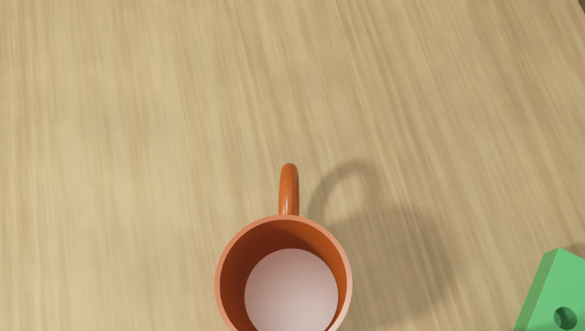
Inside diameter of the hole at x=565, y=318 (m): 0.013 metres
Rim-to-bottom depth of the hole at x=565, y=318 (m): 0.022 metres
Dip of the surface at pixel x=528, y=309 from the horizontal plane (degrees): 90°
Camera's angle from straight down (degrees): 19°
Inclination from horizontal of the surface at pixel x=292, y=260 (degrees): 0°
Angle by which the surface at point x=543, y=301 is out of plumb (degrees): 90°
